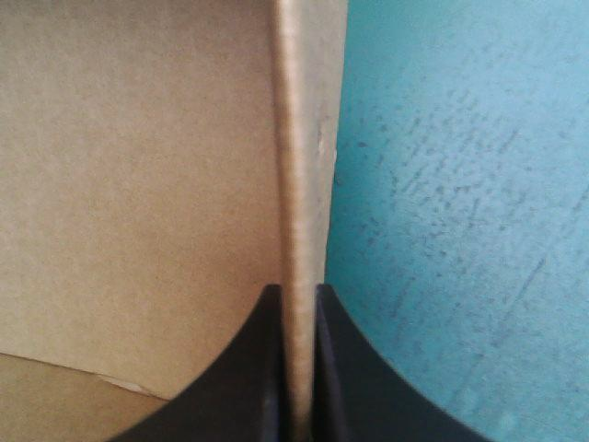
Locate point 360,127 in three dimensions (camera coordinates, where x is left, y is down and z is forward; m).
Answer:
(-0.038, -0.041, 0.260)

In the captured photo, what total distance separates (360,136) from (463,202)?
0.218 feet

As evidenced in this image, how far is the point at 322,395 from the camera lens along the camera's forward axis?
0.08 meters

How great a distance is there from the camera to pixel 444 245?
0.24 m

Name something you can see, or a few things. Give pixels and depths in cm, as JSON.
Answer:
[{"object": "teal-green table cover", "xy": [460, 183], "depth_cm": 24.5}]

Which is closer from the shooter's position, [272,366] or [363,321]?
[272,366]

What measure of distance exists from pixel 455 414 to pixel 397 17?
0.716ft

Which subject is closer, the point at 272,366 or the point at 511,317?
the point at 272,366

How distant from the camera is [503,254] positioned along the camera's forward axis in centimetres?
23.8

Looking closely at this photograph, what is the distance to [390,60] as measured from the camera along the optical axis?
26.2 cm

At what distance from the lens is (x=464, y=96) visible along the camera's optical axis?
24.9cm

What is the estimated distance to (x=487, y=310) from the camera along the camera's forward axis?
238mm

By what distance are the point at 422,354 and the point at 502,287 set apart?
2.12 inches

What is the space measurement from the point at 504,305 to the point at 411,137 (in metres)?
0.10

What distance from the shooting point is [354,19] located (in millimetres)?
266

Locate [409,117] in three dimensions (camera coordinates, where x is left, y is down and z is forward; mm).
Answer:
(-65, -46, 255)

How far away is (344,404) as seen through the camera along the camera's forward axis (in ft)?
0.23

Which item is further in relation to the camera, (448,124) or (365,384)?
(448,124)
